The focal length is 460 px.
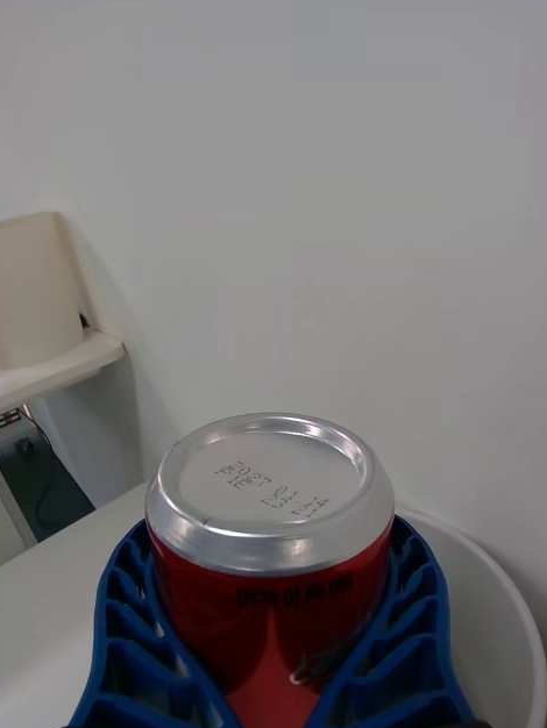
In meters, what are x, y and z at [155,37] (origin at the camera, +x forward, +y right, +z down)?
(0.394, -0.103, -0.286)

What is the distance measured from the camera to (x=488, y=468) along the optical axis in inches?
11.52

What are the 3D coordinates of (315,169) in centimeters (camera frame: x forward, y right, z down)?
(30.9, 2.9, -13.2)

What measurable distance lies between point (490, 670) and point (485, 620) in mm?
34

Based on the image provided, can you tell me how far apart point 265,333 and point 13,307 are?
529 mm

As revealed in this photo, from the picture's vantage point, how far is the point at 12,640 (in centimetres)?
58.9

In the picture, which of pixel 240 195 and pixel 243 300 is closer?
pixel 240 195

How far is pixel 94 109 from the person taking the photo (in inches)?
21.22

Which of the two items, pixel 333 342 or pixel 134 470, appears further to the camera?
pixel 134 470

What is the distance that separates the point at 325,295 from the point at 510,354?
0.141 metres

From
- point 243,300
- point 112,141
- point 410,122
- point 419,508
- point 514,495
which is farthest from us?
point 112,141

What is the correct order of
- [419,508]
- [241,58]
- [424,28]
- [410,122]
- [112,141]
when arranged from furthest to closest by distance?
[112,141] > [419,508] > [241,58] > [410,122] > [424,28]

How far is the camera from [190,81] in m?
0.380

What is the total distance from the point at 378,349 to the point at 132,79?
1.213ft

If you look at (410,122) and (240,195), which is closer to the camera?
(410,122)

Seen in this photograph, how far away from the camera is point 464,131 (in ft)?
0.740

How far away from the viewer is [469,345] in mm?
269

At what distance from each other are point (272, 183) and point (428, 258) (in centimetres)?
14.3

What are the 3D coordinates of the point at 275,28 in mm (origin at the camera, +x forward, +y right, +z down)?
(291, 1, -216)

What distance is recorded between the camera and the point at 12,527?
0.811 metres

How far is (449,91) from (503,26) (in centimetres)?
3.2

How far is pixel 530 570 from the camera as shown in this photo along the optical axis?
29.7 centimetres

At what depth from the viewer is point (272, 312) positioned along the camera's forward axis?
1.343 ft
